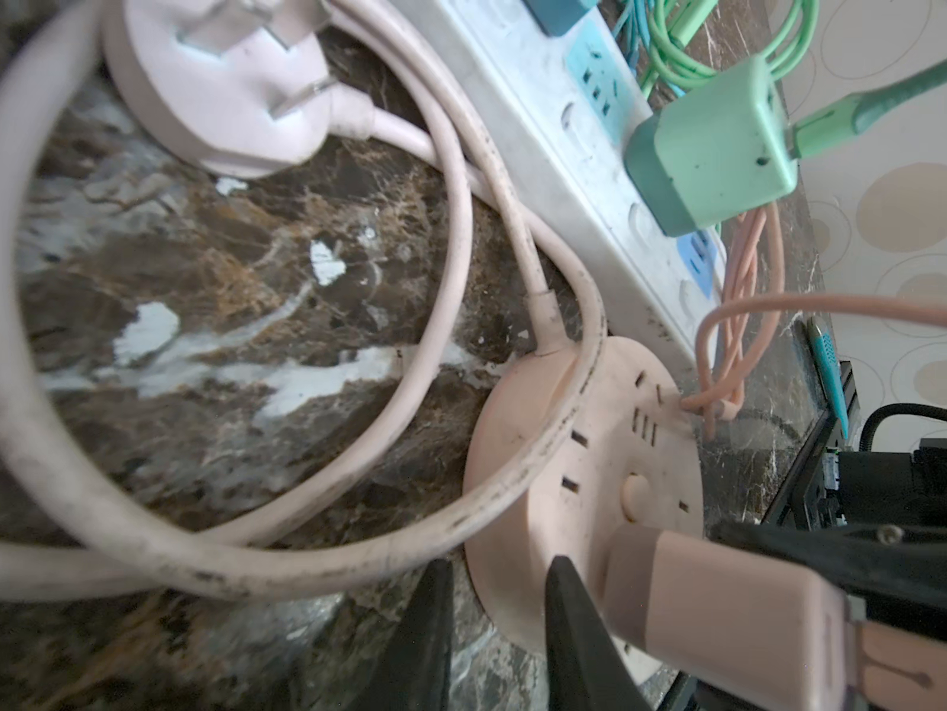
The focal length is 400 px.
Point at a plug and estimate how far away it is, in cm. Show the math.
Pixel: (709, 161)
Edge pixels: (686, 93), (738, 213)
Size in the image = sqrt((738 - 686)**2 + (213 - 93)**2) = 131 px
Actual size ~ 4.3 cm
Distance from the camera = focal length * actual size / size in the image = 400 * 4.3 / 131 = 13.1 cm
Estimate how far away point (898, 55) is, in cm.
50.7
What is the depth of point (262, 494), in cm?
8.7
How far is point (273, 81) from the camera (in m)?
0.080
